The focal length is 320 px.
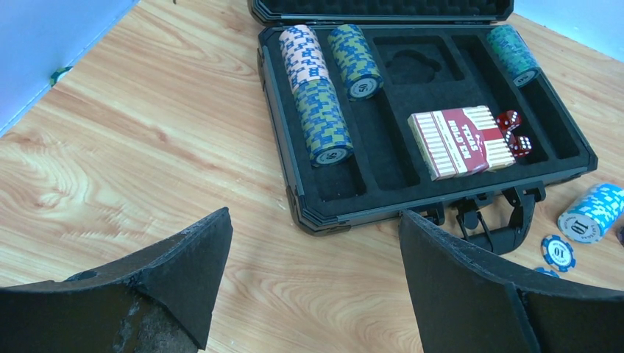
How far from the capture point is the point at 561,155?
0.36 meters

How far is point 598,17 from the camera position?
495mm

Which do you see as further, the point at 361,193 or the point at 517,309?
the point at 361,193

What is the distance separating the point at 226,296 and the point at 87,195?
0.477 ft

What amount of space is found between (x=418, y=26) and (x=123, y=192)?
13.90 inches

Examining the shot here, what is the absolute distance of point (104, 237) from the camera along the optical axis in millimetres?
255

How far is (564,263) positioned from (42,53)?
57.1cm

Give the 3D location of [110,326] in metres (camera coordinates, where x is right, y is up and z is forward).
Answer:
(-0.040, -0.028, 0.061)

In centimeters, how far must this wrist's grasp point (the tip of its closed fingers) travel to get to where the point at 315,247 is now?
14.6

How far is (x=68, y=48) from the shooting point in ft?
1.07

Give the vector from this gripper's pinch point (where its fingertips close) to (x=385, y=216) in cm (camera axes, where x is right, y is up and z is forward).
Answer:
(6.0, -1.5, 12.7)

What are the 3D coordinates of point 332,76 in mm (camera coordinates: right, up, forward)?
(15, 99, 304)

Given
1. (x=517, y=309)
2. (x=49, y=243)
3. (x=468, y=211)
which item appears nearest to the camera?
(x=517, y=309)

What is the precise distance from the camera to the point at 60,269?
239 mm

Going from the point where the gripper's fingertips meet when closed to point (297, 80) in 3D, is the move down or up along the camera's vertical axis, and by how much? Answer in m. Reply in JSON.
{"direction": "up", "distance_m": 0.106}

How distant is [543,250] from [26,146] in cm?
50.8

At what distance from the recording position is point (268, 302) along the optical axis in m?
0.26

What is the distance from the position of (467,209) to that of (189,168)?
0.26 meters

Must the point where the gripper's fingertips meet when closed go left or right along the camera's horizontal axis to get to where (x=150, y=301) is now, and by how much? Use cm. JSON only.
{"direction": "left", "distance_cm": 3.9}

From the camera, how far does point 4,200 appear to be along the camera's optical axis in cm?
25.0

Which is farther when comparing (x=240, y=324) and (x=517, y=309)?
(x=240, y=324)

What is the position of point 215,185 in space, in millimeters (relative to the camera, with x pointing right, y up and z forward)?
(-94, -6, 292)

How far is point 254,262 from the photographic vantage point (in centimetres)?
27.2

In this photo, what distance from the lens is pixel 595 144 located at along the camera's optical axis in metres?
0.43

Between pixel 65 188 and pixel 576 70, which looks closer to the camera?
pixel 65 188

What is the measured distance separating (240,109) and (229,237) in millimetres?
217

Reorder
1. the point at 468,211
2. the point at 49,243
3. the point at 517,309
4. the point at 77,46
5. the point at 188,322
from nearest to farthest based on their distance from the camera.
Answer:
the point at 517,309 → the point at 188,322 → the point at 49,243 → the point at 468,211 → the point at 77,46
